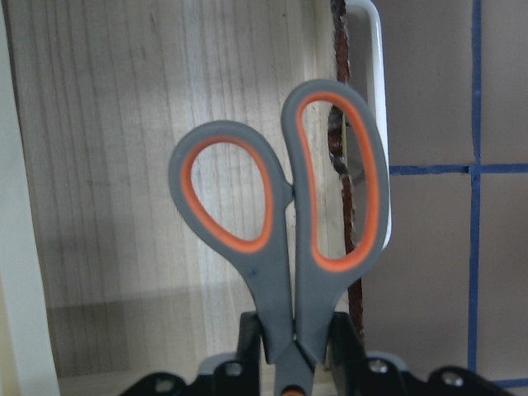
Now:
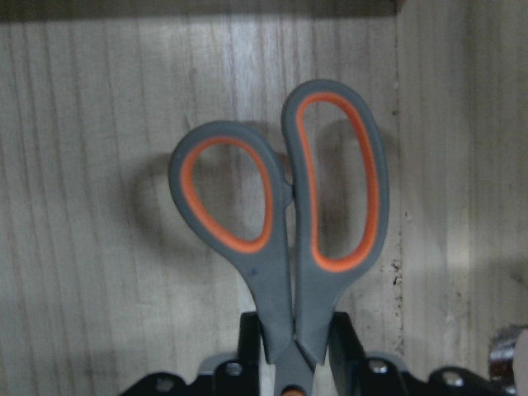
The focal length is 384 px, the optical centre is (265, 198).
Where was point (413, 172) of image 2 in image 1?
[295, 51]
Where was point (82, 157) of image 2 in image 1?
[86, 39]
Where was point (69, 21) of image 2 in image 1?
out of view
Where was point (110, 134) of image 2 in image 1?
[104, 25]
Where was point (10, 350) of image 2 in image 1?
[37, 166]
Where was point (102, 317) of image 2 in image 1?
[99, 145]
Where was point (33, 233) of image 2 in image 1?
[54, 88]
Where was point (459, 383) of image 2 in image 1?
on the gripper
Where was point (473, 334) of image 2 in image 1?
[321, 130]
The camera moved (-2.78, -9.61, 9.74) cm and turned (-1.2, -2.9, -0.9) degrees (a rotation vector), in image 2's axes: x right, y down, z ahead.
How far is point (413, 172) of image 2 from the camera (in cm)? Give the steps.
Same point in image 1: (295, 51)
Lens distortion: small
Corrected for the turn = (295, 51) rotated by (1.2, 2.9, 0.9) degrees = (317, 42)
Shift in y = 42 - 172 = -130 px
Pixels from centre = 42 - 198 = -156 px
Depth = (focal length × move down - pixels from centre × move ahead) / shift = (384 × (-9.61) - (-156) × 9.74) / (-130) = (-3690.24 - (-1519.44)) / (-130) = -2170.8 / (-130) = 16.7 cm
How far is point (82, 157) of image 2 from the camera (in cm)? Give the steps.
Same point in image 1: (86, 39)
Lens distortion: small
Corrected for the turn = (86, 39) rotated by (1.2, 2.9, 0.9) degrees = (110, 30)
Shift in y = 30 - 157 = -127 px
Pixels from centre = 30 - 198 = -168 px
Depth = (focal length × move down - pixels from centre × move ahead) / shift = (384 × (-9.61) - (-168) × 9.74) / (-127) = (-3690.24 - (-1636.32)) / (-127) = -2053.92 / (-127) = 16.2 cm
